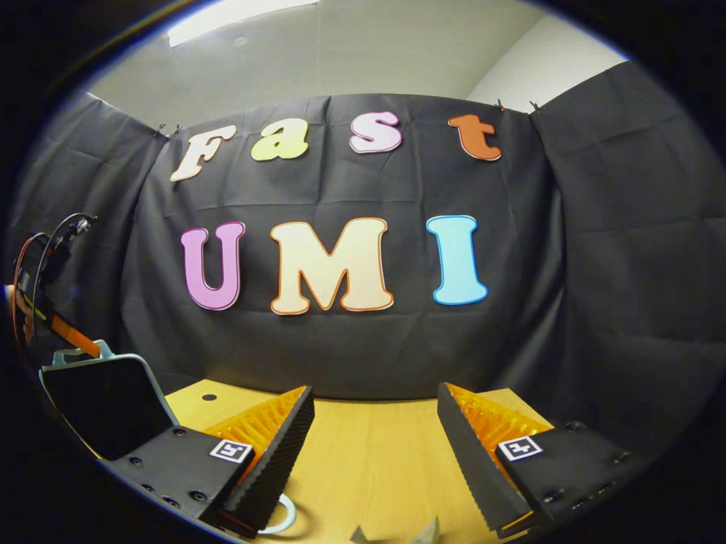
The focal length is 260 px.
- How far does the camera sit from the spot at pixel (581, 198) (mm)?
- About 600 mm
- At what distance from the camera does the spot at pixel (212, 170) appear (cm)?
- About 74.5 cm
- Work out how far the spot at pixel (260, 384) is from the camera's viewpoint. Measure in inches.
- About 26.7 in
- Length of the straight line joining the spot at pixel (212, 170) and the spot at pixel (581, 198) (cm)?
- About 137.8 cm
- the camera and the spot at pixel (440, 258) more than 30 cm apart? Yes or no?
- Yes
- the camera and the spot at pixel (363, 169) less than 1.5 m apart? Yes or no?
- Yes
